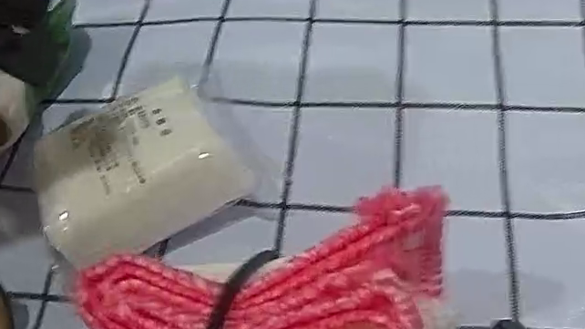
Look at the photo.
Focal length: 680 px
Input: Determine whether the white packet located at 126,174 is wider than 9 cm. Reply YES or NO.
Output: NO
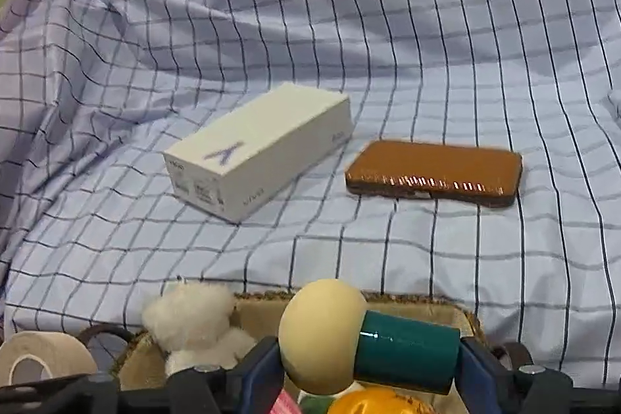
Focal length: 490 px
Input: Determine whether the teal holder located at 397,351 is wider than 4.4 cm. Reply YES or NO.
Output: NO
